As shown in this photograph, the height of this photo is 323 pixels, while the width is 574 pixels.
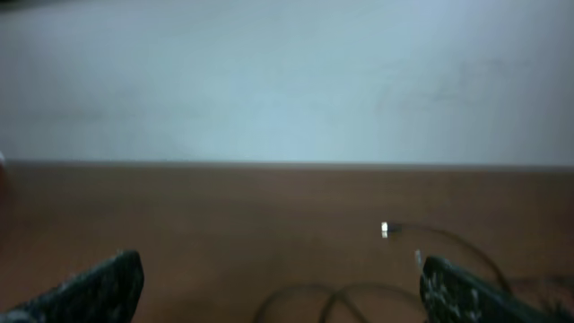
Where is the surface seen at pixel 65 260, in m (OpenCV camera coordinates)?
(-0.321, 0.146, 0.421)

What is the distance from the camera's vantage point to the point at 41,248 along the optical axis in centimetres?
45.7

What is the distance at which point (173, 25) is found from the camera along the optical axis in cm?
58.7

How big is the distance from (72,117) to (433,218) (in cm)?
84.9

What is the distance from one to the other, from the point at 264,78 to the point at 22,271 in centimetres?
49.6

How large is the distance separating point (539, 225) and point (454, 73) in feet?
0.90

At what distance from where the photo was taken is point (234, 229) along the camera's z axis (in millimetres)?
454

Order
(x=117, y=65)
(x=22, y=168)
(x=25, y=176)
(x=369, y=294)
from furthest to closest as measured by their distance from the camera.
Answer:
(x=22, y=168) → (x=25, y=176) → (x=117, y=65) → (x=369, y=294)

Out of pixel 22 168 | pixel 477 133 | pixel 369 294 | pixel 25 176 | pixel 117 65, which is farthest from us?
pixel 22 168

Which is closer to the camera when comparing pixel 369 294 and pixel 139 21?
pixel 369 294

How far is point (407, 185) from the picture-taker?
52.3 cm

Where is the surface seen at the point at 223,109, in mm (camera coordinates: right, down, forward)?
(-133, -111, 637)

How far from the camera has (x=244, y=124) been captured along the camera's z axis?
64.0 centimetres

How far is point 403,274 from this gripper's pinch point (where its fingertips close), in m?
0.30

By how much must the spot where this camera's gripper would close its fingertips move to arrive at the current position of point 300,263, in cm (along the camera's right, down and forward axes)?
(2.1, 9.7, 27.9)

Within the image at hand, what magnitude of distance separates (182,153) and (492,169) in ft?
2.17

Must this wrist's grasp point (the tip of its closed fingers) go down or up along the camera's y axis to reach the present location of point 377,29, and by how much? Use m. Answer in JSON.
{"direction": "up", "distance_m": 0.267}

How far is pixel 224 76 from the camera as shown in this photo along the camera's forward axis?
60.6 cm

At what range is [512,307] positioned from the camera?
0.06 meters

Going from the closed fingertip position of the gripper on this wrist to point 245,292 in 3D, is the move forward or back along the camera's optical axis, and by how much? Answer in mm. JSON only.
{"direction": "forward", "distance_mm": 245}

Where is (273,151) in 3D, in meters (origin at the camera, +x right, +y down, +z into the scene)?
(-0.023, -0.021, 0.650)

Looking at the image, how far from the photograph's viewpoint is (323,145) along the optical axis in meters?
0.62

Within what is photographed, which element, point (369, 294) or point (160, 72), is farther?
point (160, 72)

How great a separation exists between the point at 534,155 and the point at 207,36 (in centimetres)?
66.5

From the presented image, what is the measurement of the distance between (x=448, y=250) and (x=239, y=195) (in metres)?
0.35

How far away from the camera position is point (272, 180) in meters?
0.59

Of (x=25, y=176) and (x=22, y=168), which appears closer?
(x=25, y=176)
